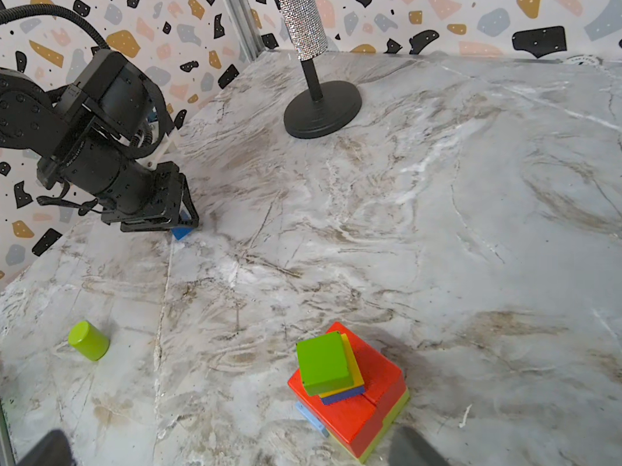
Question: depth of the surface at (x=210, y=194) relative to the surface at (x=615, y=369), how much more
Use millimeters. Tell me briefly.
Answer: Looks like 255 millimetres.

Question: depth of the surface at (x=583, y=10) relative to the surface at (x=225, y=360), how much more
Use millimeters. Tell me briefly.
Answer: Looks like 127 millimetres.

Question: depth of the surface at (x=234, y=72) relative to the surface at (x=493, y=279), how much more
Use millimeters. Tell me briefly.
Answer: Looks like 496 millimetres.

